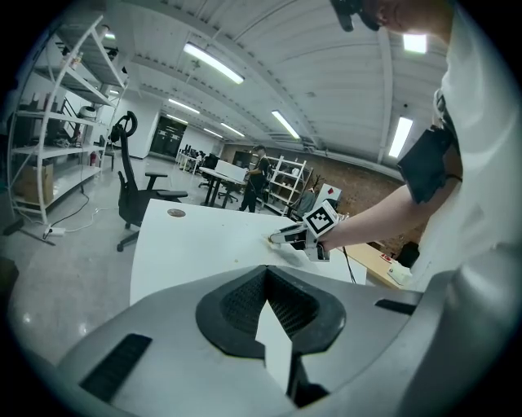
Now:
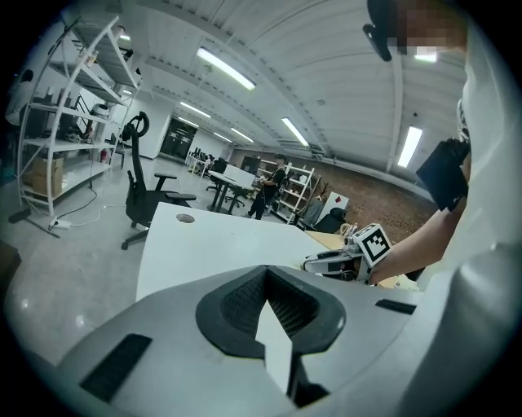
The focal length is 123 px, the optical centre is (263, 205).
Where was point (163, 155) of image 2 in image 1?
[153, 154]
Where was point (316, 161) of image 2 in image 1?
[307, 154]
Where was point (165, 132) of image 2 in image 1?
[154, 130]
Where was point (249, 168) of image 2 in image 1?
[241, 163]
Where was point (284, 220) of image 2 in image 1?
[278, 213]
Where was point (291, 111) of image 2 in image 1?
[281, 104]
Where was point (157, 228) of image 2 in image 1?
[149, 225]
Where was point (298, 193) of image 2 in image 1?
[291, 186]
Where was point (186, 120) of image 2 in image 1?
[175, 117]
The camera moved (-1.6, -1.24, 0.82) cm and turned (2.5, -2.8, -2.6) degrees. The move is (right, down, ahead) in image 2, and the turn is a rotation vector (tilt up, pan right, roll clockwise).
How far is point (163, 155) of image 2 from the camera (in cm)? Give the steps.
Same point in image 1: (153, 154)
Lens distortion: too large to triangulate
Depth ≈ 493.8 cm
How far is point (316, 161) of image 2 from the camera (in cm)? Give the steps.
Same point in image 1: (307, 154)
Lens distortion: small
With the camera's turn undone = (307, 154) rotated by (-2.5, 2.8, 2.6) degrees = (315, 161)
Shift in x = 315 − 316 = -1 px, too small to triangulate
Depth ≈ 427.4 cm
